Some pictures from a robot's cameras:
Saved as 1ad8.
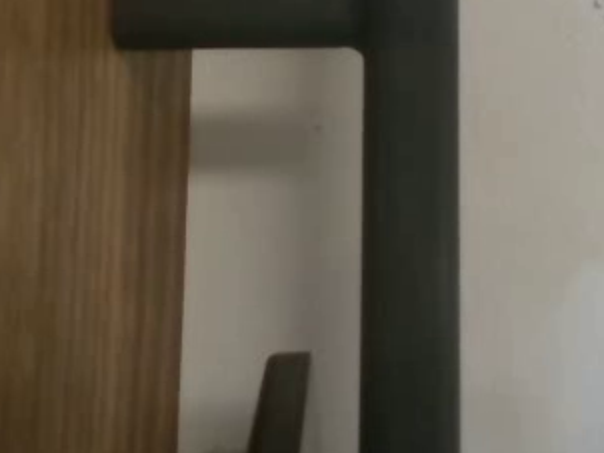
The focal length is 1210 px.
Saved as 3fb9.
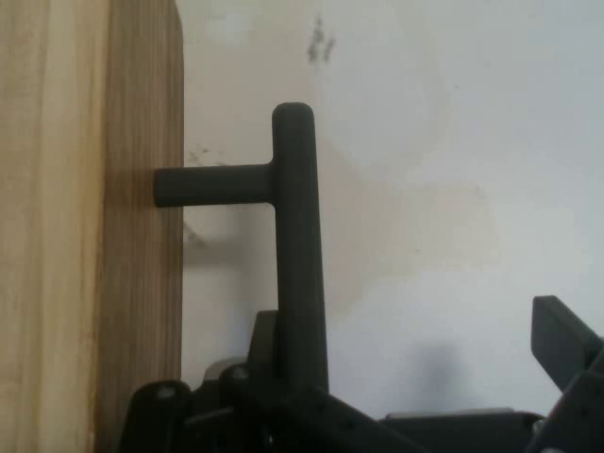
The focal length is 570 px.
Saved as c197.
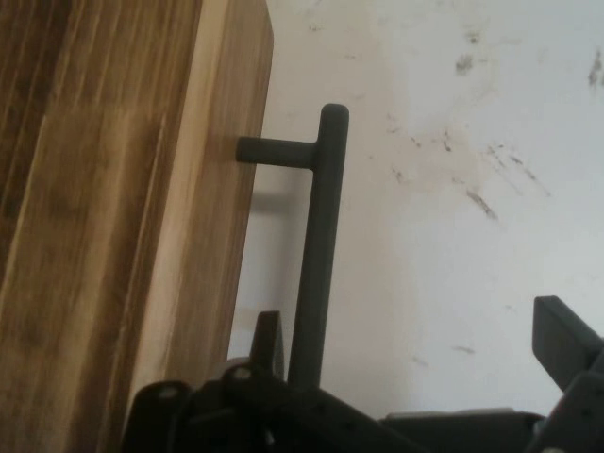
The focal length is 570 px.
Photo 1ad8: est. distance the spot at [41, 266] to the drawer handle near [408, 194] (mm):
53
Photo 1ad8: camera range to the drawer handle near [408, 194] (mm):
179
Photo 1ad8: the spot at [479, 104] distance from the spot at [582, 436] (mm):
70
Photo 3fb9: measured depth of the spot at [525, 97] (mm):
286
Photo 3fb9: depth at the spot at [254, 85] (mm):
283
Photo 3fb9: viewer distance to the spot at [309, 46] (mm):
290
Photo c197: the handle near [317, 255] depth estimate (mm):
270
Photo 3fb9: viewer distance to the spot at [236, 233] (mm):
263
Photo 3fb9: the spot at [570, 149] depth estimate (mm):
279
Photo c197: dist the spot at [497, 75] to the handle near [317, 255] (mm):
185
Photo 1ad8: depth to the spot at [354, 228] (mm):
252
